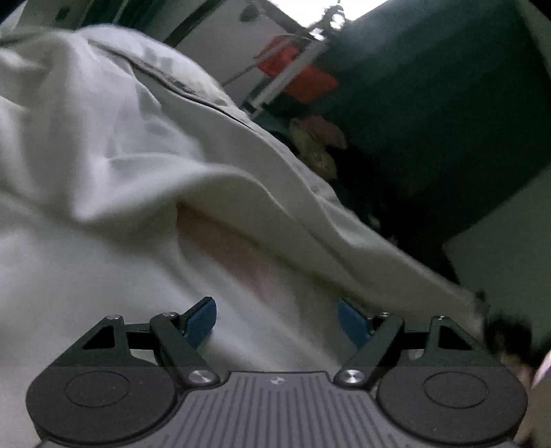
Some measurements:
So how far is the spot at pixel (346, 145) from the spot at pixel (413, 165) (metres)? Just the number. 0.48
Estimate the distance between the camera and the spot at pixel (399, 165). In metres, please. Just the number. 1.38
What's the 3D distance the spot at pixel (485, 289) to the spot at pixel (470, 193) (metres)? Just the number. 0.67
The spot at pixel (470, 193) is how far from the camera (metres)? Just the number. 1.40
Estimate the distance that separates the spot at pixel (399, 165) and the spot at pixel (360, 145). In metres, please. Just the number. 0.28
How far back from the lens is the spot at pixel (485, 289) (metres)? Just the number. 1.30
distance from camera to the spot at pixel (413, 165) (metres)? Just the number. 1.36
Tell me how far into the scene the spot at pixel (360, 145) sits, measured from the camera. In metres, please. Just the number. 1.35
